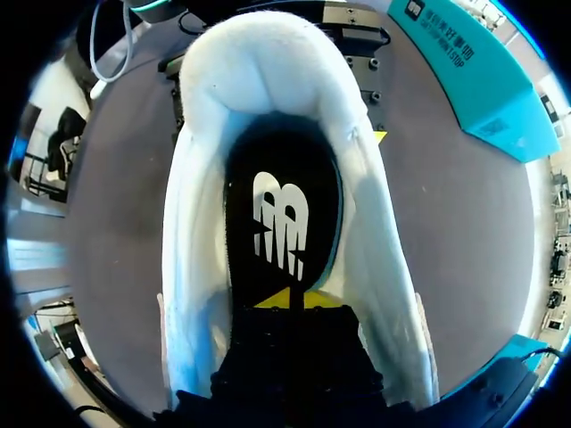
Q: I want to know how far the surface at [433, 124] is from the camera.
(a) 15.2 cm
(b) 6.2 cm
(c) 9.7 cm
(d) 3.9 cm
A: a
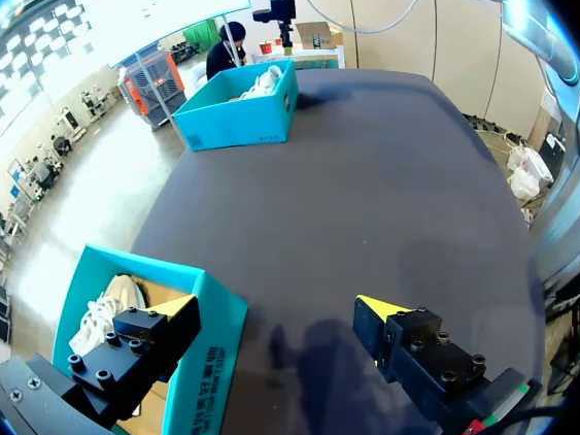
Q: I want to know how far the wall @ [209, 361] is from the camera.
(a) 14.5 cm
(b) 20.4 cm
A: b
